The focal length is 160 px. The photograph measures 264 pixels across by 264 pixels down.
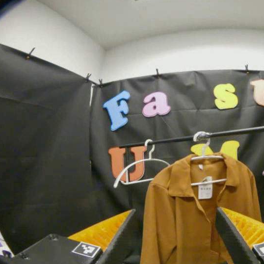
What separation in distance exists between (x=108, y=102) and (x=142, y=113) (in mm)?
333

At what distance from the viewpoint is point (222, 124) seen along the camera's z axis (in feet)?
3.077

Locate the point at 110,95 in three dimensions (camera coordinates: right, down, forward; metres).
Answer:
(-0.199, -0.348, 1.342)

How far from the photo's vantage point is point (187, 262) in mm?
334

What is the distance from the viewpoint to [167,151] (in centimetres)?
104.8

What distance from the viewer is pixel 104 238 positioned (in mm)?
98

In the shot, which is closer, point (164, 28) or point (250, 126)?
point (250, 126)

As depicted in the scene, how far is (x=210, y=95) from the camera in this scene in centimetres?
101.1

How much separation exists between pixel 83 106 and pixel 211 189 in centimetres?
117.0

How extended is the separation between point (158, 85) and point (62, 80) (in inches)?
31.09

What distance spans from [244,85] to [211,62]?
2.320ft

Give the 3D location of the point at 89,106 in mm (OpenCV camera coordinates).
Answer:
(-379, -245, 1333)

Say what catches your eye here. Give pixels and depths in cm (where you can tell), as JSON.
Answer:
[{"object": "white hanger", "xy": [204, 156]}, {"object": "black rail", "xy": [257, 129], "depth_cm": 32.3}, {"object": "brown shirt", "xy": [178, 224], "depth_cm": 39.2}]

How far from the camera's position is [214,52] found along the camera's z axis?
1.435 meters

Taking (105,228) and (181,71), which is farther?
(181,71)

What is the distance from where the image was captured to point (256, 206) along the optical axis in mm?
339

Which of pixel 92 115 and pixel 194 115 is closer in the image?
pixel 194 115

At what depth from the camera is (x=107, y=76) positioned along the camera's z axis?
2041 mm
